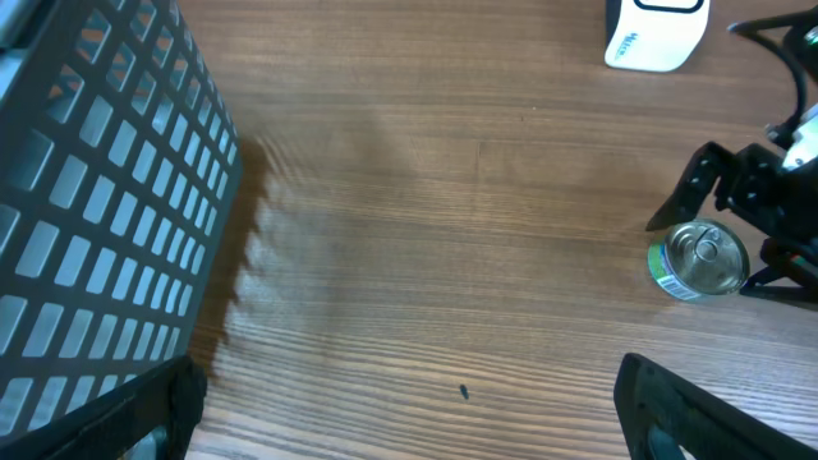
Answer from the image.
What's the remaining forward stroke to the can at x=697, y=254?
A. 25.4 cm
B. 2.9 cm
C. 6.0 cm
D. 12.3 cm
A. 25.4 cm
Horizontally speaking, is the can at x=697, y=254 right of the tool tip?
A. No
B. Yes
B. Yes
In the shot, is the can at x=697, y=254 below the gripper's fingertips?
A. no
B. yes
A. no
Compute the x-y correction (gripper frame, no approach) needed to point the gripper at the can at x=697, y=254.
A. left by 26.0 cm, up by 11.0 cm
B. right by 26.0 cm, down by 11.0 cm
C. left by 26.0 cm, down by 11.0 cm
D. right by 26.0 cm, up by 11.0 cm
B. right by 26.0 cm, down by 11.0 cm
